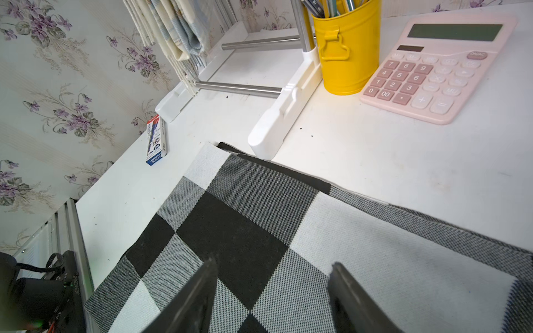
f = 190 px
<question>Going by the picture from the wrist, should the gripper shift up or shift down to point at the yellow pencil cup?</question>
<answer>Up</answer>
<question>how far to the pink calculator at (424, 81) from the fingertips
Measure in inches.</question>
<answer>~12 inches</answer>
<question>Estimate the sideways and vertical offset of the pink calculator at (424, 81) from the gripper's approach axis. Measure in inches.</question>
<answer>8 inches to the right; 3 inches up</answer>
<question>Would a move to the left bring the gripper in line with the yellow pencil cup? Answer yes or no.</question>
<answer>No</answer>
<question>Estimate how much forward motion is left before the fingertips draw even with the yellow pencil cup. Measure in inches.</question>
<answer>~9 inches</answer>
